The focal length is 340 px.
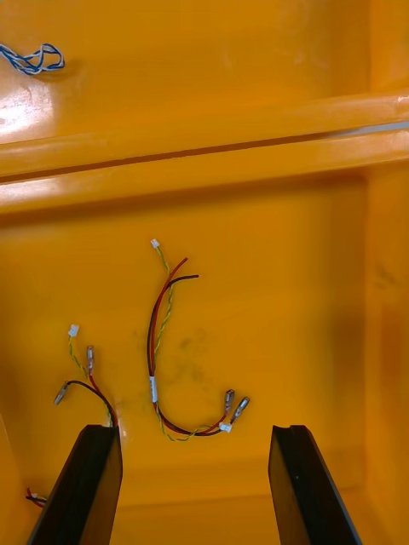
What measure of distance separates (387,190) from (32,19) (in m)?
0.243

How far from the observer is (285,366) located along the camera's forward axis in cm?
26.4

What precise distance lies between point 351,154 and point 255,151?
0.154 ft

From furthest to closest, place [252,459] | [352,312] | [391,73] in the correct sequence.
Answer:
[252,459]
[352,312]
[391,73]

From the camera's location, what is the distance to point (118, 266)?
243mm

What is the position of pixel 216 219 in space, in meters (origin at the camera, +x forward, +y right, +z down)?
(0.235, 0.013, -0.037)

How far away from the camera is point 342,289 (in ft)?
0.814

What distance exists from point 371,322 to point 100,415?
22.5 centimetres

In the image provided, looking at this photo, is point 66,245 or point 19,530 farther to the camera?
point 19,530

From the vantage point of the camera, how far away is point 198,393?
0.270 metres

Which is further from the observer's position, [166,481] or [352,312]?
[166,481]

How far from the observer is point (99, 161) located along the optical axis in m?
0.166

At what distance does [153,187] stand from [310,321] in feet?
0.522

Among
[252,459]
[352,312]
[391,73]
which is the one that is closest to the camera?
[391,73]

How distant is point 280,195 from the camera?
0.758ft

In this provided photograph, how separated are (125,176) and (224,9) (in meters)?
0.128

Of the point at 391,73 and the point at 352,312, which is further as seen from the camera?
the point at 352,312

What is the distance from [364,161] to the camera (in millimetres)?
164

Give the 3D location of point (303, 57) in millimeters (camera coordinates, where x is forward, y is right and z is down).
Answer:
(208, 67, -134)

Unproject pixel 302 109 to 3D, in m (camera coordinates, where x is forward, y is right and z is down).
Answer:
(0.158, 0.049, -0.077)

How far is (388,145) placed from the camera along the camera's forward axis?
161mm

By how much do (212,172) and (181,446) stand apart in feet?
0.755

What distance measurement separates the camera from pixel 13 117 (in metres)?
0.218
